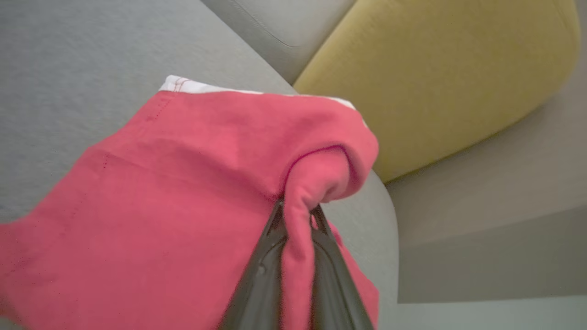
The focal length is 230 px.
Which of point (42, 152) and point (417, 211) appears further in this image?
point (417, 211)

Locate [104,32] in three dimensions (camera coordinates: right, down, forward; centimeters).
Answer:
(-15.8, -12.5, 17.9)

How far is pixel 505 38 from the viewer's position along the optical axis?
0.920 ft

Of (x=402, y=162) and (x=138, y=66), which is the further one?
(x=402, y=162)

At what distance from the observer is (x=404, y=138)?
1.373ft

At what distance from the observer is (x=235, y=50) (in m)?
0.295

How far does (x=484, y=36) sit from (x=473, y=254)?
320 mm

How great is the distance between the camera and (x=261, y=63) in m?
0.326

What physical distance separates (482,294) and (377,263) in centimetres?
30.6

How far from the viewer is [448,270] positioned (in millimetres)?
405

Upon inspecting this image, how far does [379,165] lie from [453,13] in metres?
0.275

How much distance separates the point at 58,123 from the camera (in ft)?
0.450

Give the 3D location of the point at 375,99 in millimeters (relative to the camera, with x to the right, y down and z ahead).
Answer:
(138, -143, 383)

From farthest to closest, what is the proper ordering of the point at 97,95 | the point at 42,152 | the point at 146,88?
the point at 146,88
the point at 97,95
the point at 42,152

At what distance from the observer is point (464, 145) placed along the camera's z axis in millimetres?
402

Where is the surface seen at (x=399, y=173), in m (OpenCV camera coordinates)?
(0.229, -0.021, 0.491)

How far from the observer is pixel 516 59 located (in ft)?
0.959

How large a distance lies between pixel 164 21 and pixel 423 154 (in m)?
0.451

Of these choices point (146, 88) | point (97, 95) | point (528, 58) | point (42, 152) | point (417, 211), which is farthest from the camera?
point (417, 211)

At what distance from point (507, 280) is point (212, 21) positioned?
62.4cm

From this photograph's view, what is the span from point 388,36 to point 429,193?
288 mm

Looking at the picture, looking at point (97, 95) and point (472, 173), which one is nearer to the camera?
point (97, 95)

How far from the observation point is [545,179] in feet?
0.975
